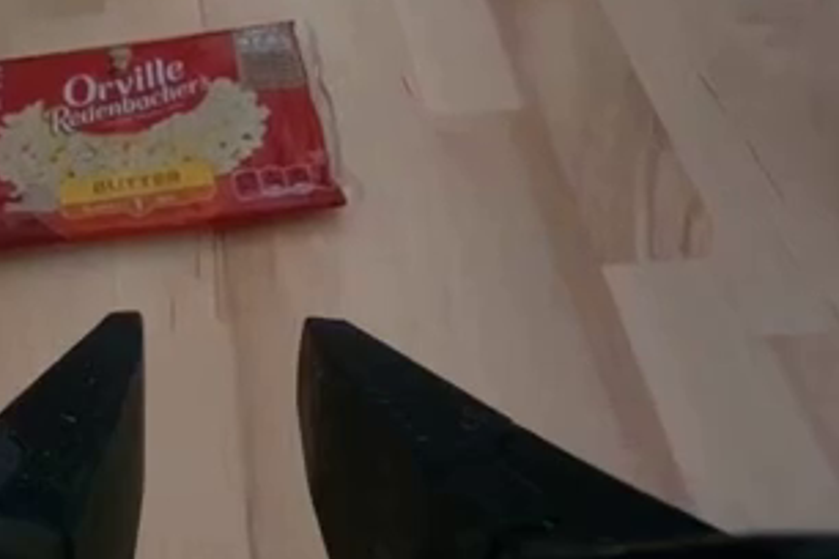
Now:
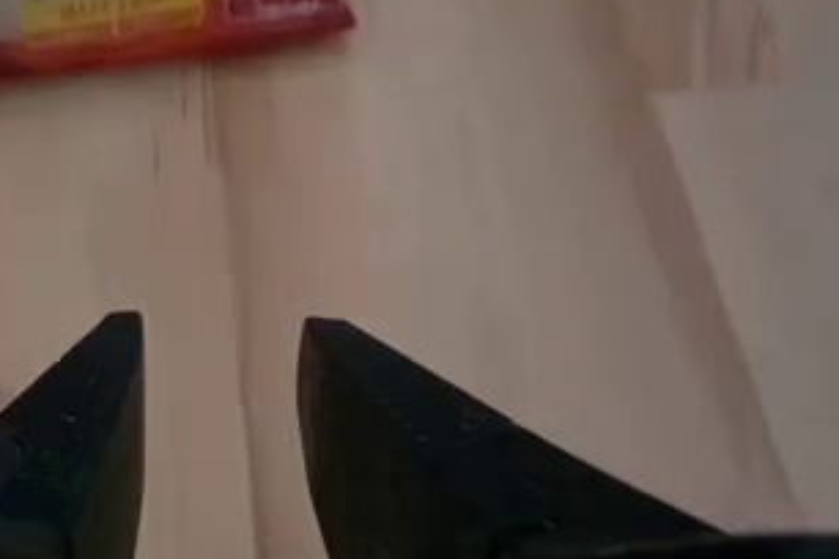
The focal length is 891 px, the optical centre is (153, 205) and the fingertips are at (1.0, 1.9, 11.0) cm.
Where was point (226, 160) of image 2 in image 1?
[233, 316]
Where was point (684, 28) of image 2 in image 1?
[627, 209]
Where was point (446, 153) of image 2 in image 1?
[425, 315]
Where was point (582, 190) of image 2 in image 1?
[544, 349]
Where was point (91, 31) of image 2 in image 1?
[118, 204]
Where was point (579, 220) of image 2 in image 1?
[542, 376]
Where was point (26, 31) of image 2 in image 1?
[62, 203]
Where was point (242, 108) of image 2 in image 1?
[248, 272]
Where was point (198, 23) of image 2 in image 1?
[210, 199]
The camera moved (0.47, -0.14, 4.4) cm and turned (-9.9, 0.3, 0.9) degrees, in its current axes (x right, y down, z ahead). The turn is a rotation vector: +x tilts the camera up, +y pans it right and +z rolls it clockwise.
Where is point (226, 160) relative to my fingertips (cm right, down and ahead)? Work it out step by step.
Same point in image 1: (233, 316)
Lens distortion: small
Corrected for the turn = (233, 316) rotated by (9.9, -0.3, -0.9) degrees = (228, 160)
Parallax in x = 228 - 226 = 2 px, too small to triangulate
Estimated depth ≈ 28.5 cm
Right of the camera = (x - centre x) × depth / focal length = (226 - 153) × 28.5 / 891 = 2.3 cm
Down from the camera = (y - centre y) × depth / focal length = (160 - 205) × 28.5 / 891 = -1.4 cm
From the fingertips = (right, down, depth) - fingertips = (2.3, -1.4, 28.5) - (1.0, 1.9, 11.0) = (1.3, -3.3, 17.5) cm
Between the fingers? no
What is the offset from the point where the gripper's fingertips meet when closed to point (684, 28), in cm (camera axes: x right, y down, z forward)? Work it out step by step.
Same point in image 1: (627, 209)
Lens distortion: small
Corrected for the turn = (627, 209) rotated by (9.9, -0.3, -0.9) degrees = (627, 46)
Parallax in x = 627 - 684 = -57 px
Pixels from centre = 627 - 153 = 474 px
Depth = (focal length × move right - pixels from centre × move ahead) / parallax = (891 × 0.47 - 474 × 4.4) / (-57) = (418.77 - 2085.6) / (-57) = -1666.83 / (-57) = 29.2 cm
Right of the camera ≈ 17.5 cm
Down from the camera ≈ -5.9 cm
From the fingertips = (right, down, depth) - fingertips = (17.5, -5.9, 29.2) - (1.0, 1.9, 11.0) = (16.5, -7.8, 18.2) cm
Between the fingers? no
